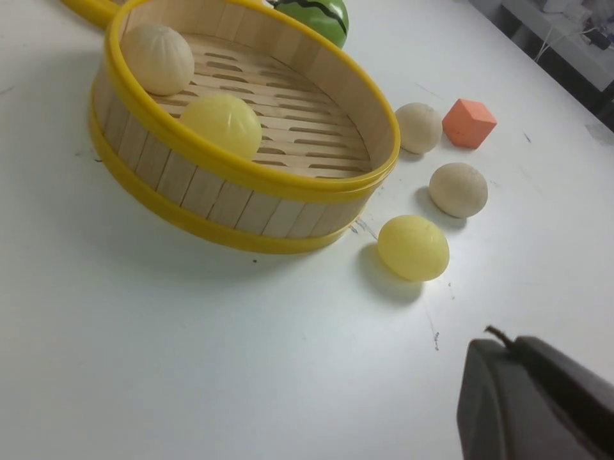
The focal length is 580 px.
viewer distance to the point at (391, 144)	0.442 meters
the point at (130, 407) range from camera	0.278 meters
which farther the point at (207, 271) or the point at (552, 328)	the point at (552, 328)
